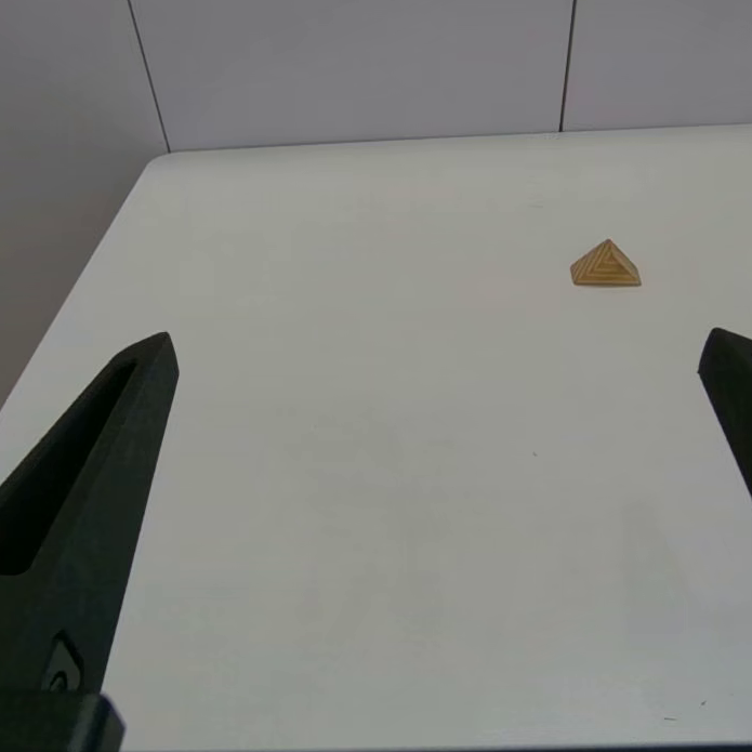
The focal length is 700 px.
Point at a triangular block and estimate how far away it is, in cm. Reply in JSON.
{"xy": [601, 268], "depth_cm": 49.9}
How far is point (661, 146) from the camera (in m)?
0.665
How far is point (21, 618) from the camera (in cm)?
6.8
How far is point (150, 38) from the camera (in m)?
0.634
